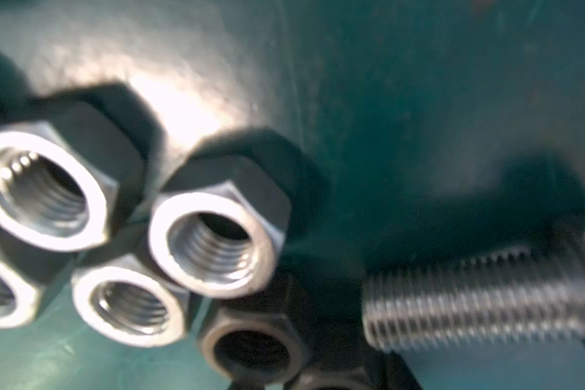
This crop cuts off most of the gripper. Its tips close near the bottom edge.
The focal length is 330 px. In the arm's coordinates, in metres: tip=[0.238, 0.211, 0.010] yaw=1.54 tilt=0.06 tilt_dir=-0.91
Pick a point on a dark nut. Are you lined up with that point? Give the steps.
Dark nut: at (261, 361)
Spot straight below the gripper: (331, 388)
Offset right in the picture ≈ -0.017 m
Offset up in the picture ≈ 0.021 m
Picture right, in the arm's axes = (cos(yaw), sin(yaw)) = (cos(1.54), sin(1.54)) = (0.031, 1.000)
Picture up, in the arm's axes = (-sin(yaw), cos(yaw)) = (-1.000, 0.031)
Move = offset right × picture right + offset up × picture up = -0.017 × (0.031, 1.000) + 0.021 × (-1.000, 0.031) = (-0.022, -0.016) m
New position = tip + move = (0.238, 0.211) + (-0.022, -0.016) = (0.216, 0.195) m
Distance to move = √((-0.022)² + (-0.016)²) = 0.027 m
Lined up (within 0.02 m)? 0.027 ≥ 0.02, so no
